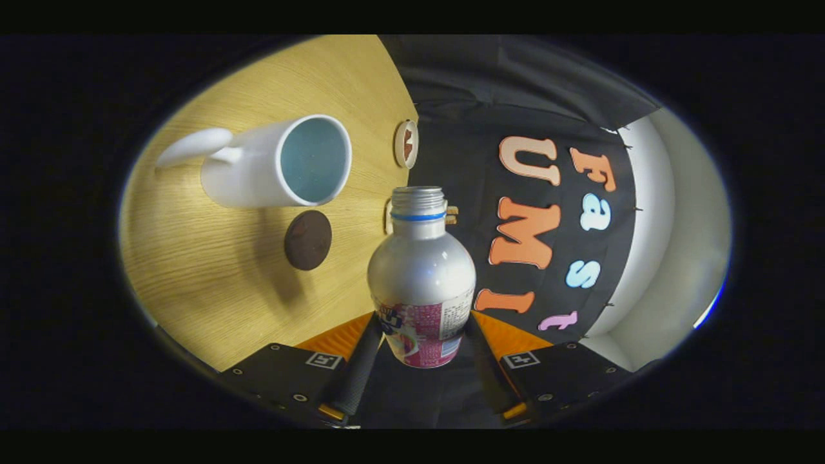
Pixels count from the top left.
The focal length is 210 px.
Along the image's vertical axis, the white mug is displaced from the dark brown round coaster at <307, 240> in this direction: up.
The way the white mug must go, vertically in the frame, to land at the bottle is down.
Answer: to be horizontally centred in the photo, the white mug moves right.
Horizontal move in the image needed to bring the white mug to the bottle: right.
